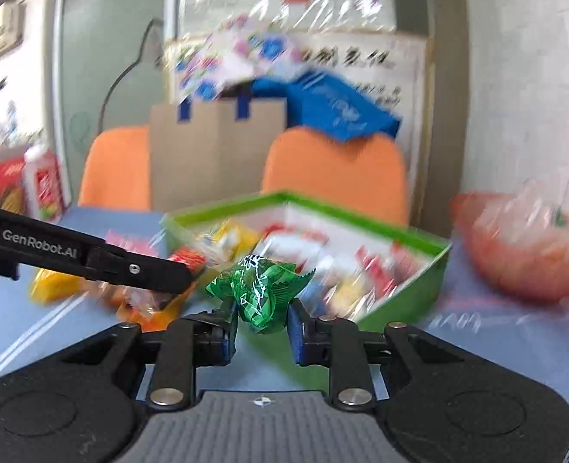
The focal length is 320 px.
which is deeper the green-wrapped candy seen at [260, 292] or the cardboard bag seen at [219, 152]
the cardboard bag
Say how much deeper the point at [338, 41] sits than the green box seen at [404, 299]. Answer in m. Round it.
0.64 m
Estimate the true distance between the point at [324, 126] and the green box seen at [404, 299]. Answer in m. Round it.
0.54 m
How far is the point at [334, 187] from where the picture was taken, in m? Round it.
0.73 m
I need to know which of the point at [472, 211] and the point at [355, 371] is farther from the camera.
the point at [472, 211]
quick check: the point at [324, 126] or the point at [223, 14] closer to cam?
the point at [324, 126]
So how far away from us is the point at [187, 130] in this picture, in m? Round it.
0.85 m
